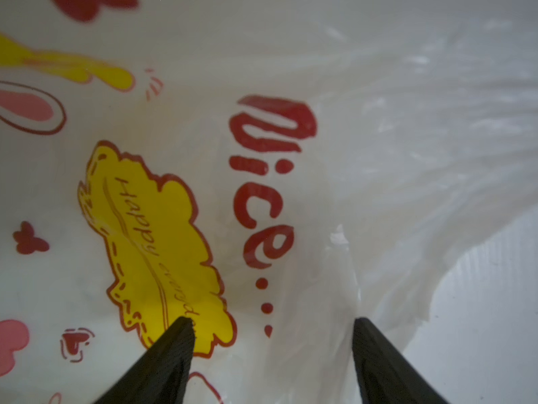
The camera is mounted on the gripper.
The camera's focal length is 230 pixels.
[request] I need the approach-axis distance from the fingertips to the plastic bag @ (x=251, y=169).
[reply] The plastic bag @ (x=251, y=169): 38 mm.
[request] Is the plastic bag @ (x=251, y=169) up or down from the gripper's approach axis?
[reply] Go up.
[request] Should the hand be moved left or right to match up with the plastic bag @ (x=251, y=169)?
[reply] From what I can see, left.
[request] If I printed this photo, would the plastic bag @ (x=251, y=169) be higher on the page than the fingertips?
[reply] Yes.
